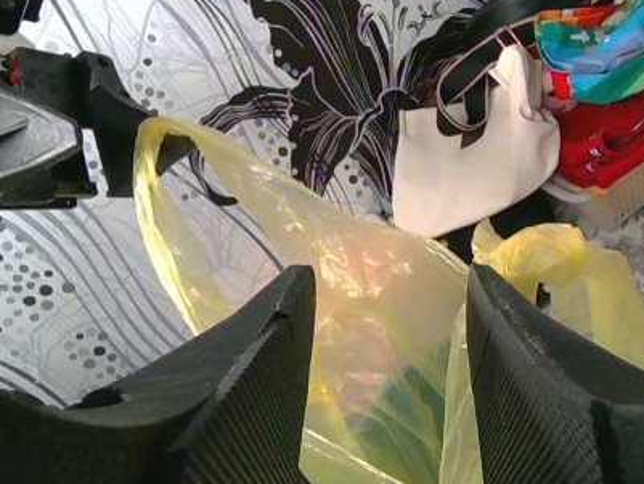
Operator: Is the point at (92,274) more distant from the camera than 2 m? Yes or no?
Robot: No
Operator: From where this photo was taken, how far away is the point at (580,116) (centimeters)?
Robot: 77.8 cm
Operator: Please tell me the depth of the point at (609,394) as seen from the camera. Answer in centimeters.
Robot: 7.0 cm
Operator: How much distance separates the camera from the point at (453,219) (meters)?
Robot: 0.876 m
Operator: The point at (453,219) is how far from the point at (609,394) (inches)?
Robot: 32.4 in
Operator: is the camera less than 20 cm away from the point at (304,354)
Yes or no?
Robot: Yes
